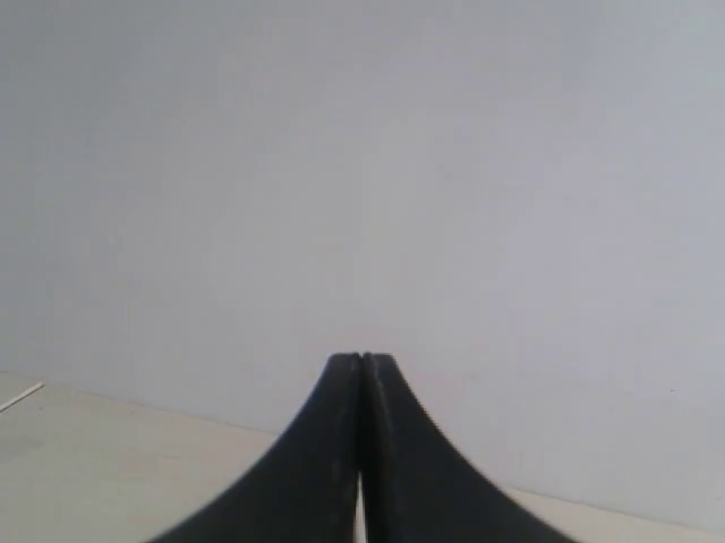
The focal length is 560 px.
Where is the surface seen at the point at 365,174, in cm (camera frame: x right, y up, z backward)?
(0.6, 7.9, -61.2)

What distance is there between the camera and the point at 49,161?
626 millimetres

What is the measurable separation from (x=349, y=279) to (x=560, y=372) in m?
0.27

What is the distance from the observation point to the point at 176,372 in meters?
0.67

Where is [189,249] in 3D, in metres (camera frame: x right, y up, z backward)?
(-0.195, -0.003, -0.641)

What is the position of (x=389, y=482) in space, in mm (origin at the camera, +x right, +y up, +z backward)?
(4, -30, -71)

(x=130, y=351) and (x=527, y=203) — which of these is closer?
(x=527, y=203)

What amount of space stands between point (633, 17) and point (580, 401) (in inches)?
16.76

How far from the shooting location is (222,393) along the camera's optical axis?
675 mm

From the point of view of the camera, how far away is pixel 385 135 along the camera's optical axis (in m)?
0.60

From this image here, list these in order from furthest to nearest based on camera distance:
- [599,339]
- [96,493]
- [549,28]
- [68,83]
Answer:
[599,339], [68,83], [549,28], [96,493]

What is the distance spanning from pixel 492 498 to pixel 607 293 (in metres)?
0.62

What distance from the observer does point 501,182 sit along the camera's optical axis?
60.6cm

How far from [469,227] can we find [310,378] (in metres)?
0.26

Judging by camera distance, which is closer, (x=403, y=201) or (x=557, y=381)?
(x=403, y=201)

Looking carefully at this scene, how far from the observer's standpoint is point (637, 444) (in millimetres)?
678

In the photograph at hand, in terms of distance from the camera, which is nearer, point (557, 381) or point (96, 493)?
point (96, 493)

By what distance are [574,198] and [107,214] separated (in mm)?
520

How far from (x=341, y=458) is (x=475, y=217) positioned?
1.835 ft

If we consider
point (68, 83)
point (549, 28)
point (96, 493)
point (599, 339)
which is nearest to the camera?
point (96, 493)

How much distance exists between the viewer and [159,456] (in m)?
0.59

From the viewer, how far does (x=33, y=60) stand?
1.961 ft

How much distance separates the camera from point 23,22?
588mm
